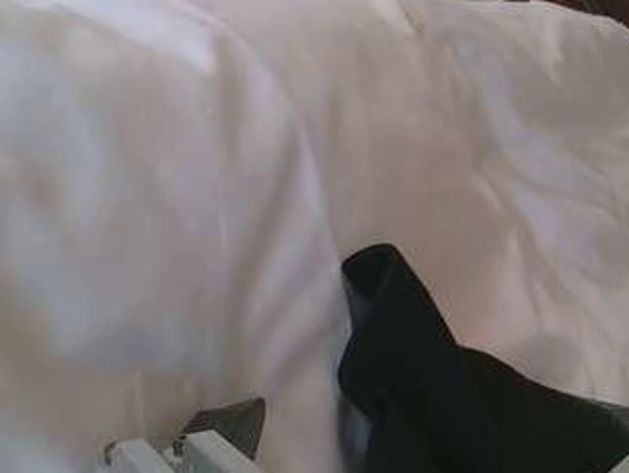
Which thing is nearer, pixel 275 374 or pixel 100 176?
pixel 100 176

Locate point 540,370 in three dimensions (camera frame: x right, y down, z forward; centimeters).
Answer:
(11.5, 6.8, 38.0)

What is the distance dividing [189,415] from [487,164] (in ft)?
1.210

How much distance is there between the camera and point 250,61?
0.765 ft

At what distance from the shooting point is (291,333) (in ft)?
0.707

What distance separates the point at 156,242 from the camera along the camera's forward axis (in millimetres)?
182

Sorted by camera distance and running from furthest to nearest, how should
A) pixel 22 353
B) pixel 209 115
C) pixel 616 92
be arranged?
pixel 616 92
pixel 209 115
pixel 22 353

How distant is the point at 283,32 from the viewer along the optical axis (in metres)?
0.264

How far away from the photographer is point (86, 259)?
0.546ft

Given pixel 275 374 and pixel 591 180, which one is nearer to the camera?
pixel 275 374

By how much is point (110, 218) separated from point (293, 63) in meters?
0.104

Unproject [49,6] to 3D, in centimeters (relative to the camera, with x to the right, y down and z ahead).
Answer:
(-6.7, -5.9, 20.3)

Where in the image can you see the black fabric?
(404, 361)

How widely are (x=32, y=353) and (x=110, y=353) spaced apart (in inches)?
0.71

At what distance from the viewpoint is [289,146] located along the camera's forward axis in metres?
0.231

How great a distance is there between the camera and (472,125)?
19.08 inches

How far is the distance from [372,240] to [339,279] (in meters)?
0.029

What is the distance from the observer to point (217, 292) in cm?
19.4
